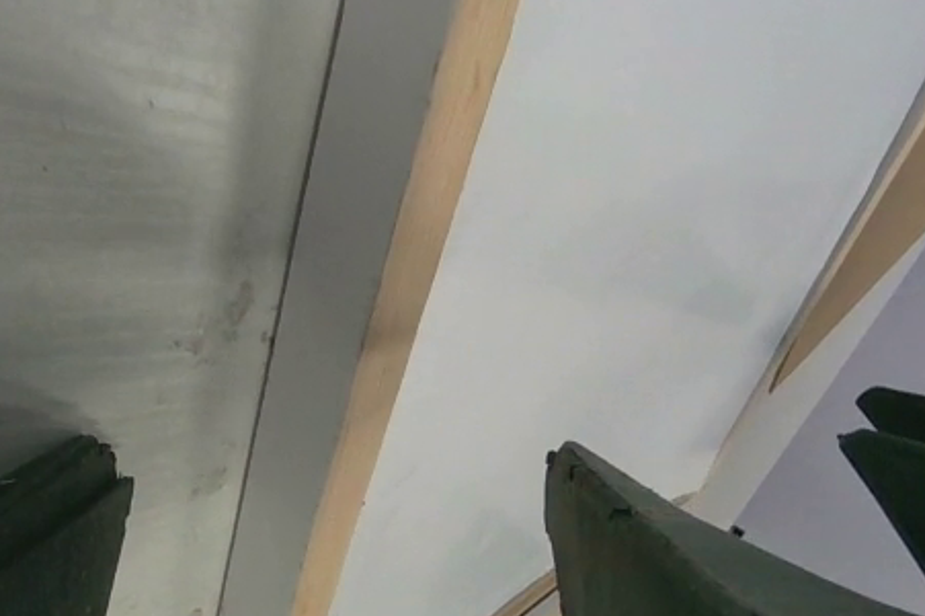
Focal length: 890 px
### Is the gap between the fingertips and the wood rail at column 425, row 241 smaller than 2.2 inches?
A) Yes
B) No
A

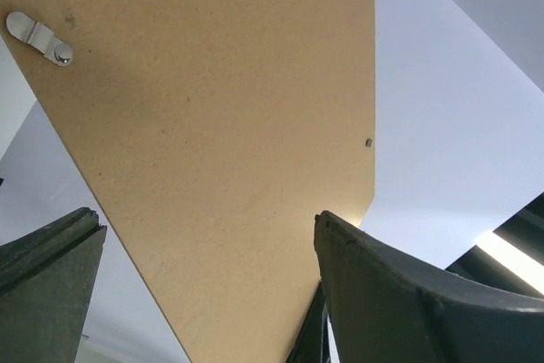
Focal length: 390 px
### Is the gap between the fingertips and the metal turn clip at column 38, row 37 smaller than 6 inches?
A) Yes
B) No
A

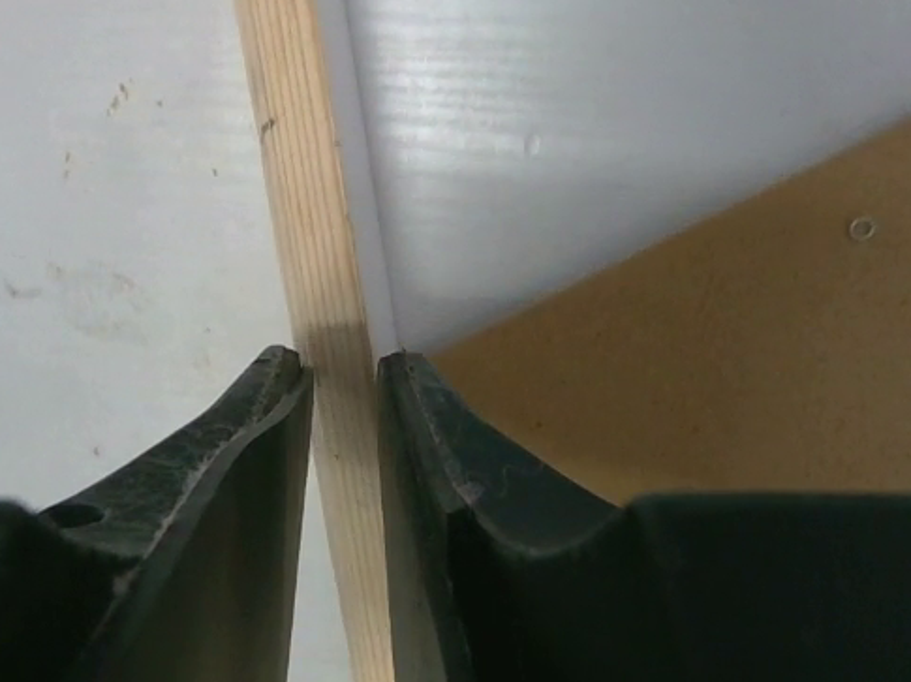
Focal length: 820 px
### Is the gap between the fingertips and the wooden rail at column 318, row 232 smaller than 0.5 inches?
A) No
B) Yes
A

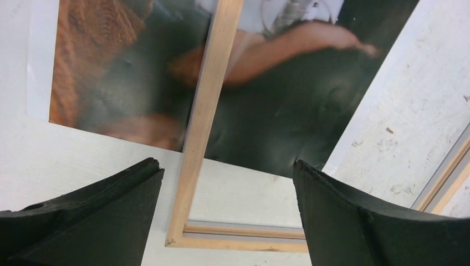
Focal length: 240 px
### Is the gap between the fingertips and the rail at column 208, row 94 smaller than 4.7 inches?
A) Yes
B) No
A

